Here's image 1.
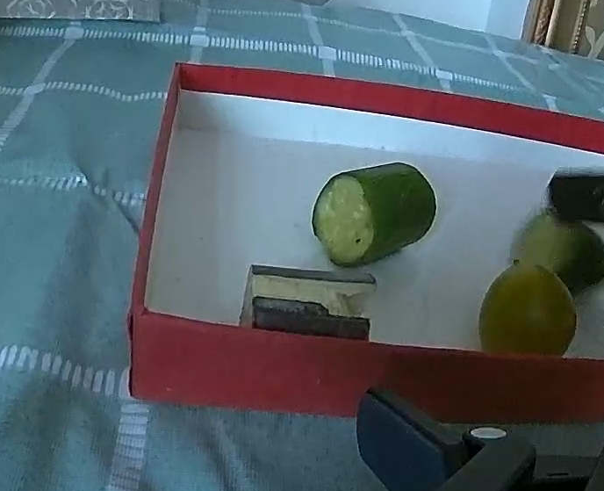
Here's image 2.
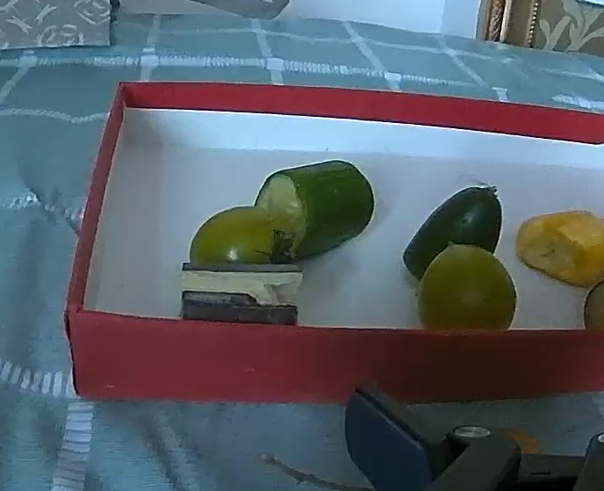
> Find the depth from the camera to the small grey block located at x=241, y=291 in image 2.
Roughly 18.7 cm.
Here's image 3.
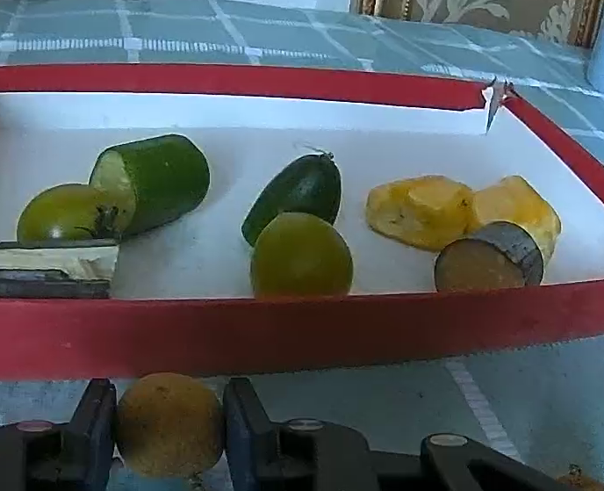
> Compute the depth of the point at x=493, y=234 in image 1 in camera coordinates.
About 29.4 cm from the camera.
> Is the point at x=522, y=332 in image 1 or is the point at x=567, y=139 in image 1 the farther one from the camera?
the point at x=567, y=139 in image 1
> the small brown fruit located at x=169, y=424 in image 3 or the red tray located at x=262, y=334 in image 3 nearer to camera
The small brown fruit, by the look of it.
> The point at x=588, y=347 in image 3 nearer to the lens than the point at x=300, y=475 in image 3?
no
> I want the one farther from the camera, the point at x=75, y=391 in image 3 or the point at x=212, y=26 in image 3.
It's the point at x=212, y=26 in image 3.
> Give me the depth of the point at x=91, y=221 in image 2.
21.5 cm.
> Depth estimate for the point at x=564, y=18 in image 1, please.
The camera is 70.6 cm from the point at x=564, y=18 in image 1.
